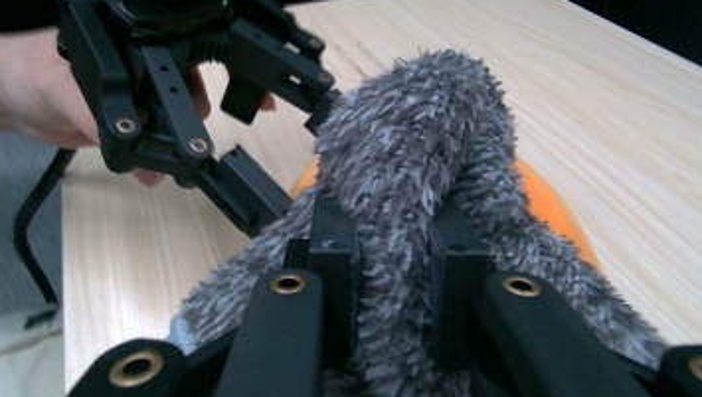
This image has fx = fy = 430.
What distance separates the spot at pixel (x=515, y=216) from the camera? The depth of the spot at pixel (x=515, y=216) is 3.6 in.
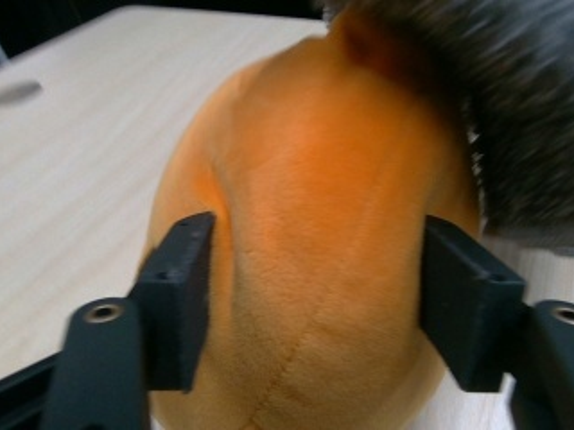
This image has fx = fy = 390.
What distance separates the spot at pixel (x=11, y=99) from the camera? The depth of the spot at pixel (x=11, y=99) is 15.0 in.
